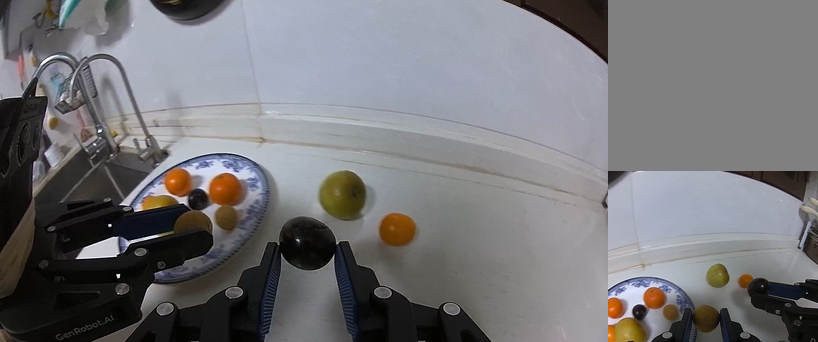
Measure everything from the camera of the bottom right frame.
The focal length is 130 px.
Please compare the small brownish fruit at <670, 311> and pixel <701, 288> and say which is nearer to the camera.
the small brownish fruit at <670, 311>
Tell me which of pixel <622, 215> and the larger yellow-green fruit at <630, 331> is more distant from the lens.
pixel <622, 215>
Looking at this photo, what's the depth of pixel <663, 178>? I need it in millimetres.
approximately 235 mm
If you measured straight from the small brownish fruit at <670, 311> to the brownish-yellow round fruit at <706, 318> with a ruler, what would you get? I need it in millimetres.
approximately 107 mm
